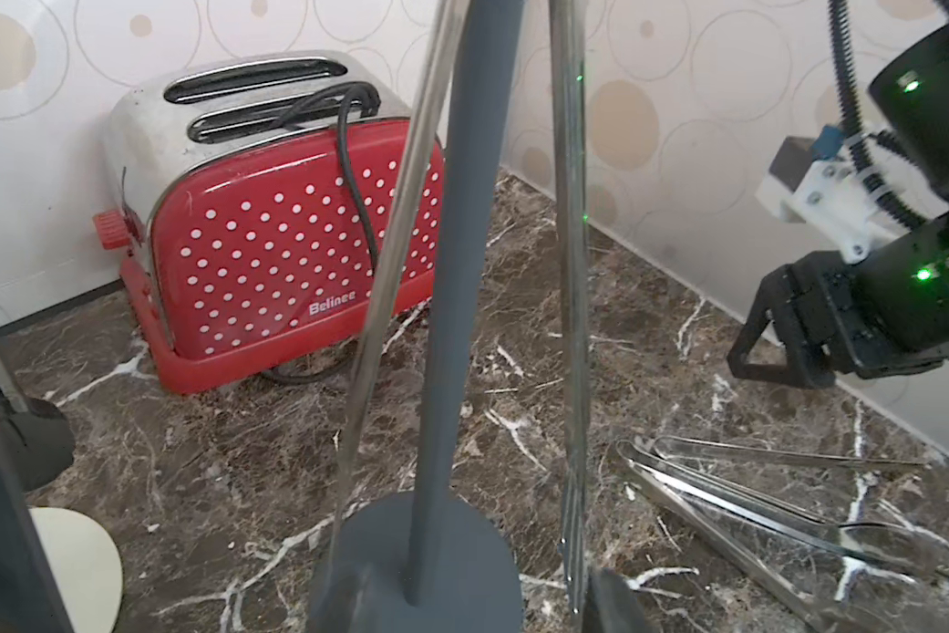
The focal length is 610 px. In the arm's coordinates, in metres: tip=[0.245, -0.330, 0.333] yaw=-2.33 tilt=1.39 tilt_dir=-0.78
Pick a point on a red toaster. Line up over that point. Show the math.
Red toaster: at (292, 245)
Spot straight below the gripper: below the image
Gap right in the image ≈ -0.118 m
Gap up in the image ≈ 0.338 m
Image right, in the arm's axes = (cos(yaw), sin(yaw)) = (cos(-2.33), sin(-2.33)) = (-0.688, -0.725)
Image up, in the arm's axes = (-sin(yaw), cos(yaw)) = (0.725, -0.688)
Move = gap right × image right + gap up × image up = -0.118 × (-0.688, -0.725) + 0.338 × (0.725, -0.688) = (0.326, -0.147) m
Target = tip + move = (0.245, -0.330) + (0.326, -0.147) = (0.571, -0.477) m
Distance to move = √(0.326² + (-0.147)²) = 0.358 m
Lined up before the move (within 0.02 m)? 0.358 ≥ 0.02, so no
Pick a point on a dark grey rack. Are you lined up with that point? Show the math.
Dark grey rack: at (452, 282)
Spot straight below the gripper: below the image
Gap right in the image ≈ -0.003 m
Gap up in the image ≈ 0.139 m
Image right, in the arm's axes = (cos(yaw), sin(yaw)) = (cos(-2.33), sin(-2.33)) = (-0.688, -0.725)
Image up, in the arm's axes = (-sin(yaw), cos(yaw)) = (0.725, -0.688)
Move = gap right × image right + gap up × image up = -0.003 × (-0.688, -0.725) + 0.139 × (0.725, -0.688) = (0.103, -0.093) m
Target = tip + move = (0.245, -0.330) + (0.103, -0.093) = (0.348, -0.423) m
Distance to move = √(0.103² + (-0.093)²) = 0.139 m
Lined up (within 0.02 m)? 0.139 ≥ 0.02, so no
